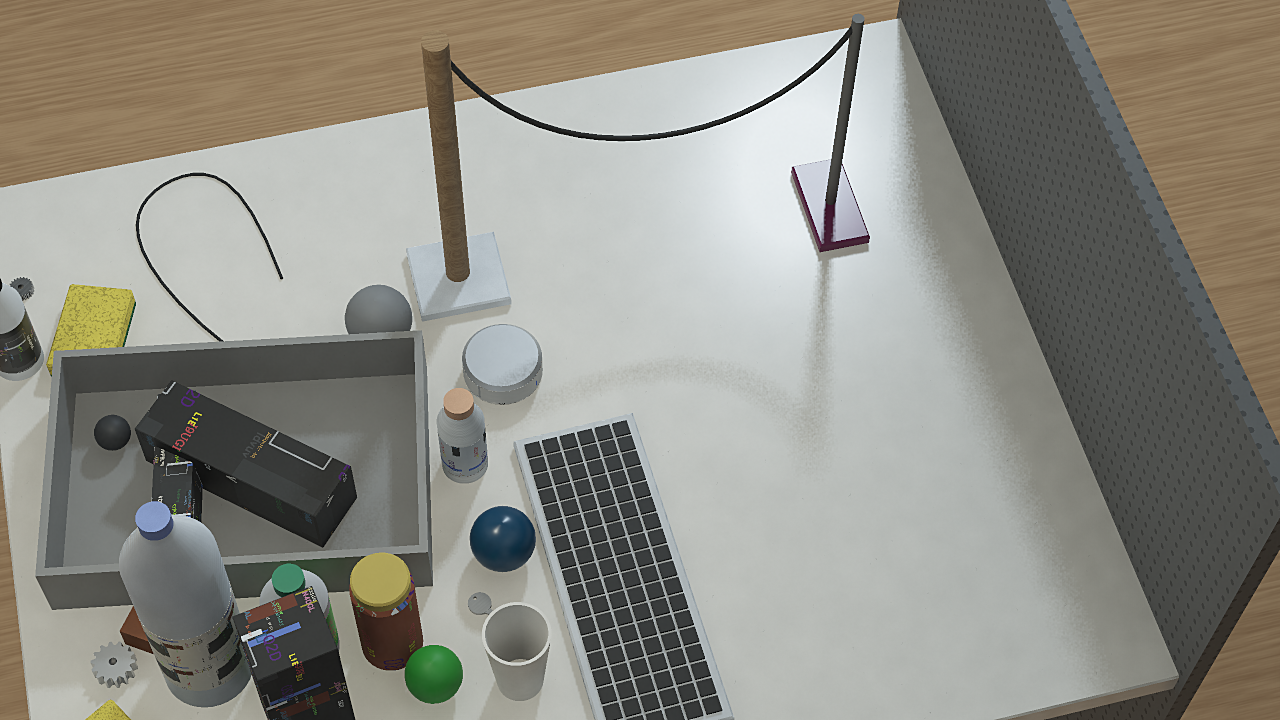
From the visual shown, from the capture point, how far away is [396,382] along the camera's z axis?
227.1 centimetres

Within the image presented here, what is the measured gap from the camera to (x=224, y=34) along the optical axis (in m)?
3.410

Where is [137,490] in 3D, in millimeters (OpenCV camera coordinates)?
(-519, 135, 2196)

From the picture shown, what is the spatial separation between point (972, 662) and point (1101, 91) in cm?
57.3

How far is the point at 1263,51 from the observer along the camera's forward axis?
134.84 inches

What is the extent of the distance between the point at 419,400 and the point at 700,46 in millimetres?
1390

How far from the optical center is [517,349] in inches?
88.87

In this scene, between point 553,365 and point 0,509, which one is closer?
point 553,365

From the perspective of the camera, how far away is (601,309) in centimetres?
232.8

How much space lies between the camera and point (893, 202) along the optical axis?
241.2cm

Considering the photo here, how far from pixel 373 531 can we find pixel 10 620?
906 millimetres

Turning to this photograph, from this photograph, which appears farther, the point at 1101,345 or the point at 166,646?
the point at 1101,345

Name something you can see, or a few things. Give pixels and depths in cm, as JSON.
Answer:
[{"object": "gear", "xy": [23, 287], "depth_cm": 232.1}, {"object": "bottle", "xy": [462, 437], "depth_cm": 213.3}]

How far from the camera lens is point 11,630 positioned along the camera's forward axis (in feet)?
9.341

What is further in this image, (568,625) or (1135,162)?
(568,625)

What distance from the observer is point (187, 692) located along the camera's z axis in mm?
2045

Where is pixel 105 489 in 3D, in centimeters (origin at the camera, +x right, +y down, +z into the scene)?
(-55.2, 13.4, 219.6)

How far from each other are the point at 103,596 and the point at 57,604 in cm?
4.9
